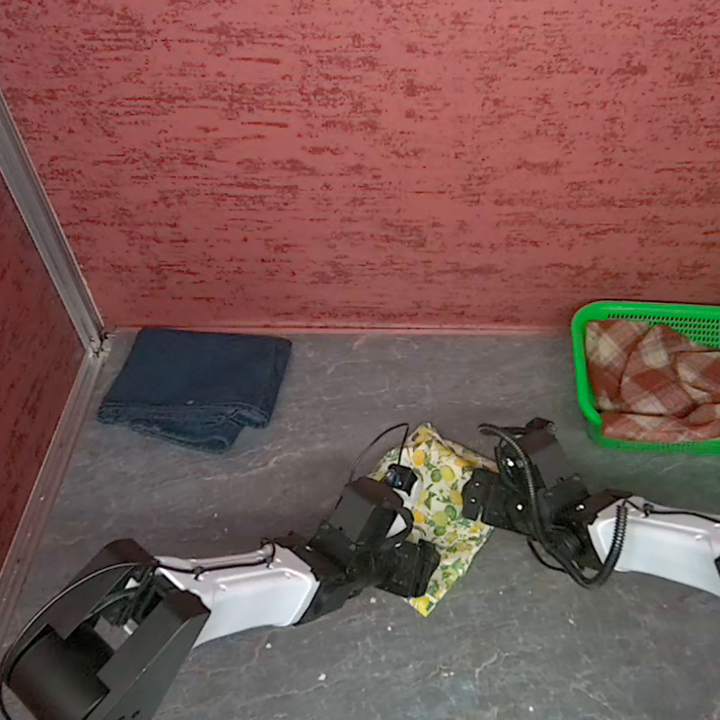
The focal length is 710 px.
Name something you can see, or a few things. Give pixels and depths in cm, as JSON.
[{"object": "reddish brown skirt", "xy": [647, 384], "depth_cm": 111.2}]
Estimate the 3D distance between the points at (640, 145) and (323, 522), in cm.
68.8
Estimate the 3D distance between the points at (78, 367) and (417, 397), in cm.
60.2
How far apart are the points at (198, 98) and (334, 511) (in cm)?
59.0
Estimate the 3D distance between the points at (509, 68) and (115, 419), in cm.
75.7
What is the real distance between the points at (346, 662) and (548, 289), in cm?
68.6
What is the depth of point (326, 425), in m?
1.12
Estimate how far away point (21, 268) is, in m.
1.05
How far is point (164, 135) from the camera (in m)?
0.98
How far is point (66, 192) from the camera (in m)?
1.06
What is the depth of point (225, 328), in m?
1.24
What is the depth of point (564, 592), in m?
0.94
